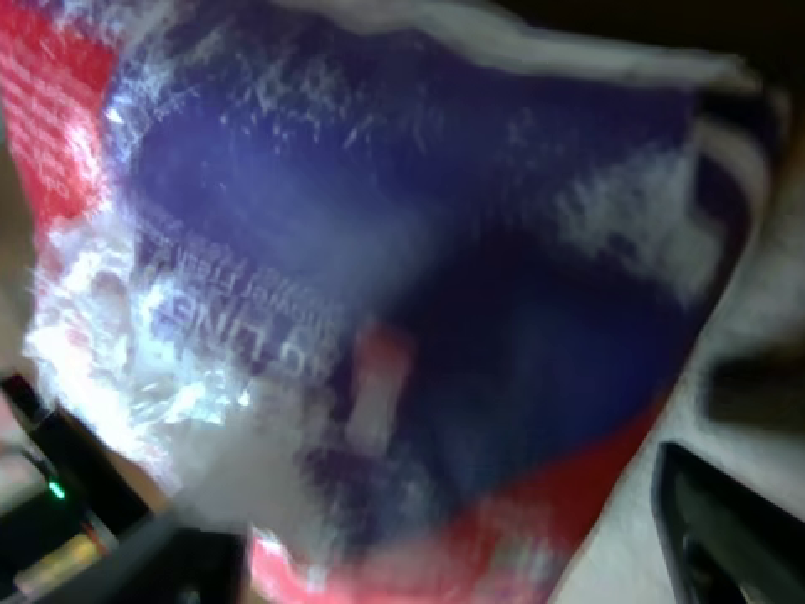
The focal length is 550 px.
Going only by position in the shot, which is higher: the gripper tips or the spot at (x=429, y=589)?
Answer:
the gripper tips
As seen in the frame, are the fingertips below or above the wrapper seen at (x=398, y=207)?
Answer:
below
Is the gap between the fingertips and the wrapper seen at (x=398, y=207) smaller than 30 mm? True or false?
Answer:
false
